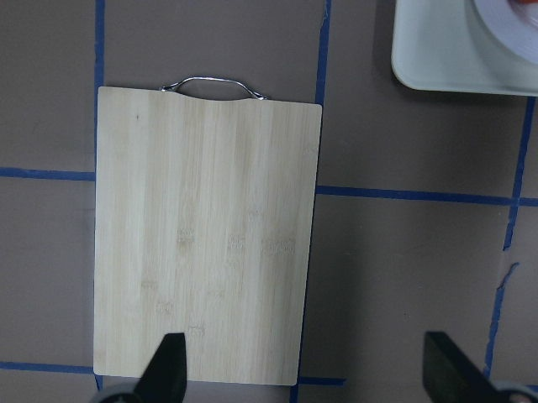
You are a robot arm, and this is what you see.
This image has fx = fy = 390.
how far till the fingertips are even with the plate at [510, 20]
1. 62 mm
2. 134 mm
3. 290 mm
3. 290 mm
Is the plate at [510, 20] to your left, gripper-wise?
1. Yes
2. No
2. No
